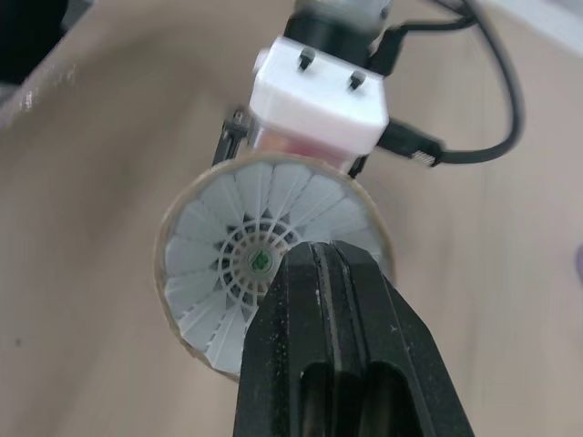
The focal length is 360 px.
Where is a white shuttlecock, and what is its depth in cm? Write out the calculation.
Location: (230, 229)
Edge pixels: (165, 309), (358, 185)
Span in pixels = √((358 - 165)² + (309 - 185)²) = 229 px
Actual span ≈ 6.5 cm
Distance = focal length · actual span / span in pixels = 360 · 6.5 / 229 = 10.2 cm
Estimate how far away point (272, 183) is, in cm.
10.6
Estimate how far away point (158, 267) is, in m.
0.097
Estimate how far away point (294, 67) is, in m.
0.113
